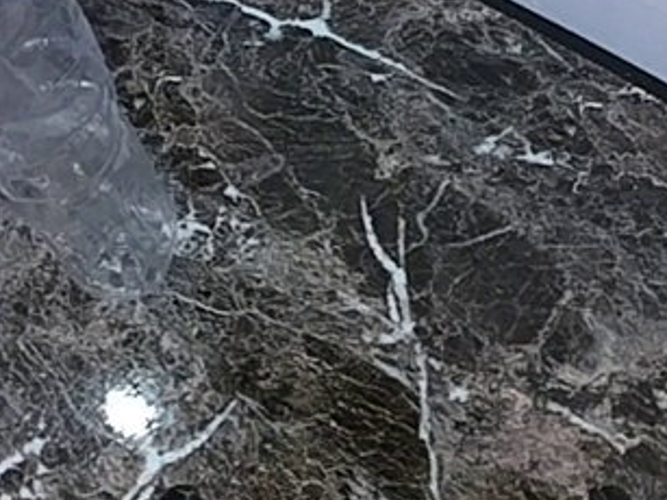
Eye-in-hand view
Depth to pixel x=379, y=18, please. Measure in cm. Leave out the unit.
45.1
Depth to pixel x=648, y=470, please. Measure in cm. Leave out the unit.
30.5
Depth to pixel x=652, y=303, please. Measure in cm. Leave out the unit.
34.6
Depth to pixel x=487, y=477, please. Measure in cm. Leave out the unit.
31.0
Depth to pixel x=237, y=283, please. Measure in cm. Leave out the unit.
36.2
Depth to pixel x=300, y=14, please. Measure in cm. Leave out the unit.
45.5
